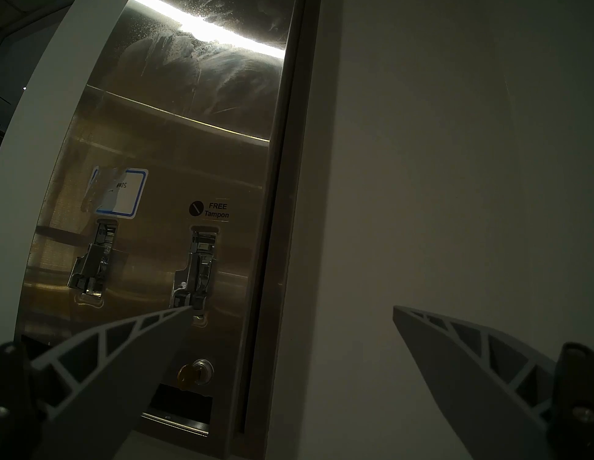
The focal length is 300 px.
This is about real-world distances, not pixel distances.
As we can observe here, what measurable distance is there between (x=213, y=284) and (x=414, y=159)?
25.8 cm

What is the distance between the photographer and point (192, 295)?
0.275 m

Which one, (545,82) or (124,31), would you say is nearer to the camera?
(545,82)

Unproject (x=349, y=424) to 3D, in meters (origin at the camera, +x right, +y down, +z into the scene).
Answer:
(0.052, 0.190, 0.273)

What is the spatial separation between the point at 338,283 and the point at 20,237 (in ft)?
1.622

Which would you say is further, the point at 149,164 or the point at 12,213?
the point at 12,213

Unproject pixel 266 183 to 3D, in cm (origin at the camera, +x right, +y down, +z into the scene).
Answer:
(-3.0, -4.6, 29.3)

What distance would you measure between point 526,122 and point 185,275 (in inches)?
16.79

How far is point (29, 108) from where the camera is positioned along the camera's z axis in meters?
0.488

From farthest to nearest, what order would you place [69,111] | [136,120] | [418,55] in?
[69,111] > [418,55] > [136,120]

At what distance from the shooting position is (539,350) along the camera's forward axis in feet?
0.861

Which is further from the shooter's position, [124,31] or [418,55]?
[124,31]

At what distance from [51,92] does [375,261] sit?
64.7 cm

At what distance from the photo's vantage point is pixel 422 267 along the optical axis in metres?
0.304

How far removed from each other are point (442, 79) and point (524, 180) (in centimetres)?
16.1

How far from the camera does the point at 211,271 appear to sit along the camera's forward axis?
0.278m

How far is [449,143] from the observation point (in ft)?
1.095

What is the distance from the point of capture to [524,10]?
36.6 cm

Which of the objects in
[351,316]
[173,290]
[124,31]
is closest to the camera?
[173,290]

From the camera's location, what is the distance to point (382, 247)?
1.036ft

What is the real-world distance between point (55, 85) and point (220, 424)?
0.646 meters

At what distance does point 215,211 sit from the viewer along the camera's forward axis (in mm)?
293

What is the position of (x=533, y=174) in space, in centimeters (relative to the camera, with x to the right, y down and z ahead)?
(27.1, -6.4, 30.8)
